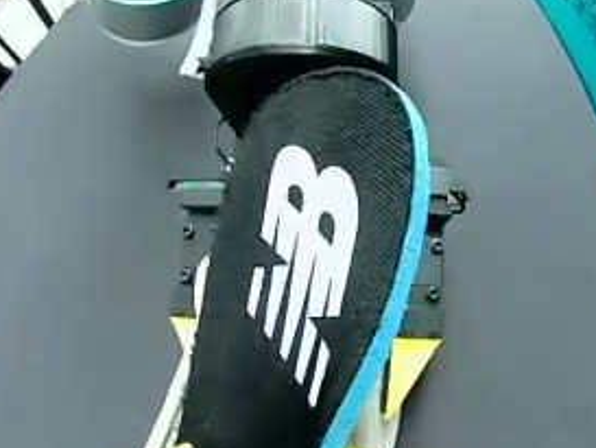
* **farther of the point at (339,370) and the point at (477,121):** the point at (477,121)
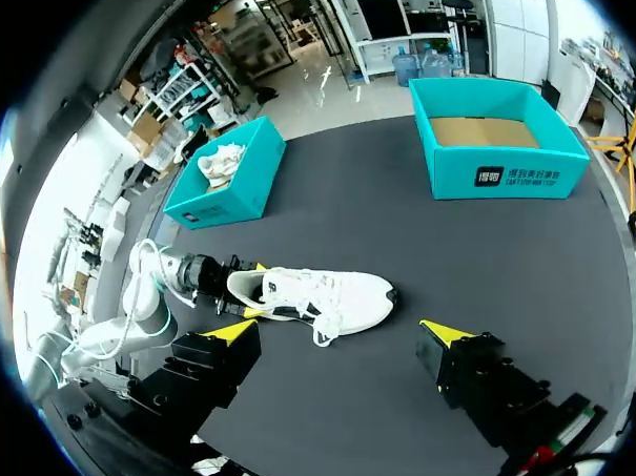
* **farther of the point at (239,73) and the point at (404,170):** the point at (239,73)
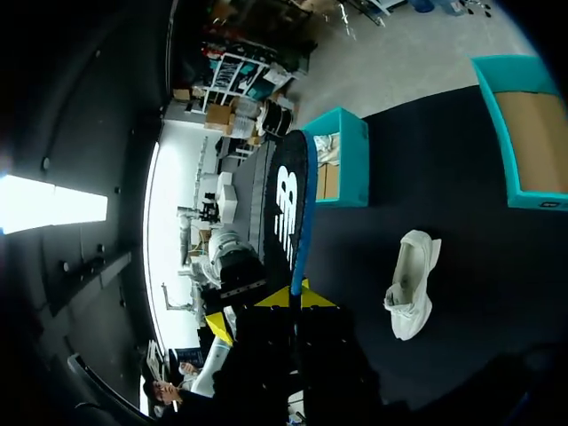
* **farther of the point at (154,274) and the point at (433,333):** the point at (154,274)
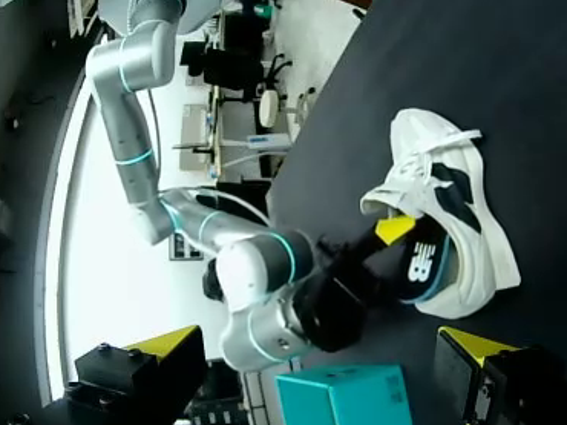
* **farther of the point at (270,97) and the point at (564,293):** the point at (270,97)
